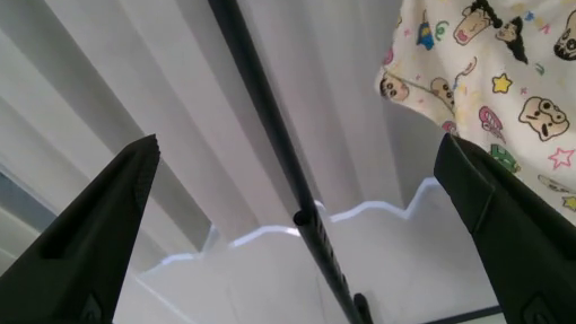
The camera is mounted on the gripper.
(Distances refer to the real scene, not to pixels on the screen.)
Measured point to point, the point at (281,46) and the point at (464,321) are 84.9 cm apart.
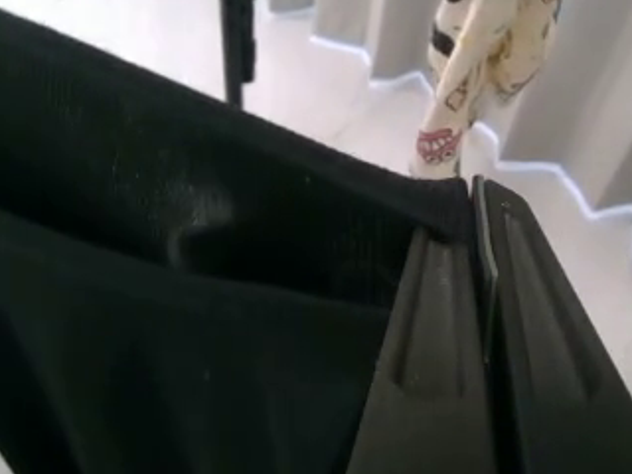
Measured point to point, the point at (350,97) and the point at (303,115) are 12.3 cm apart.
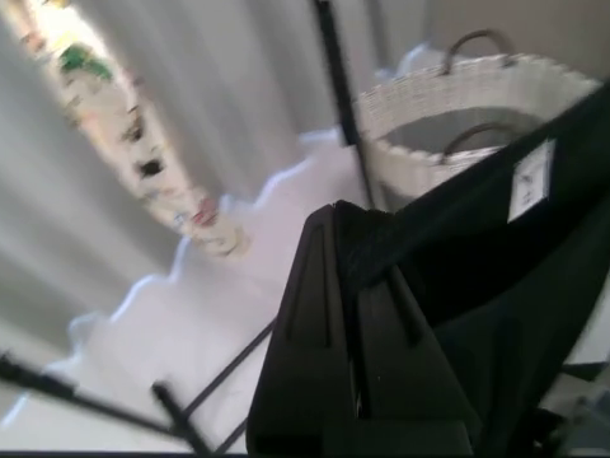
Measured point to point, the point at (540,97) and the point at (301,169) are 75.7 cm apart.
